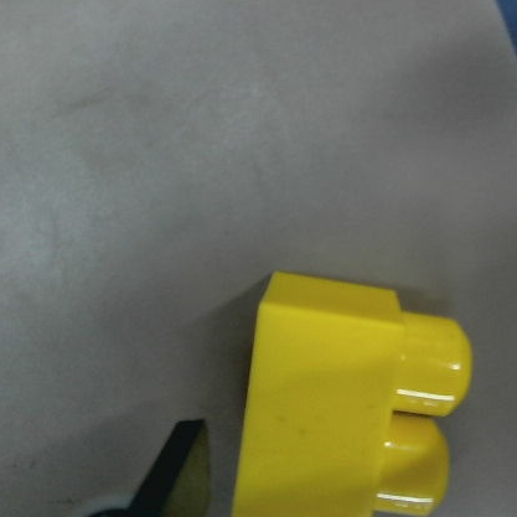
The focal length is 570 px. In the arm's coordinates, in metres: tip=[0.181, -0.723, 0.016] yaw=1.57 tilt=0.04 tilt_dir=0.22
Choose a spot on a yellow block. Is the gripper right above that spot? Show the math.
Yellow block: pixel (344, 361)
Spot straight below the gripper: (387, 427)
Error right in the picture ≈ -0.011 m
Error up in the picture ≈ 0.023 m
Picture right, in the arm's axes = (cos(yaw), sin(yaw)) = (cos(1.57), sin(1.57)) = (0.001, 1.000)
Picture up, in the arm's axes = (-sin(yaw), cos(yaw)) = (-1.000, 0.001)
Move = error right × picture right + error up × picture up = -0.011 × (0.001, 1.000) + 0.023 × (-1.000, 0.001) = (-0.023, -0.011) m
New position = tip + move = (0.181, -0.723) + (-0.023, -0.011) = (0.158, -0.734) m
Distance to move = √((-0.023)² + (-0.011)²) = 0.025 m
Lined up (within 0.02 m)? 0.025 ≥ 0.02, so no
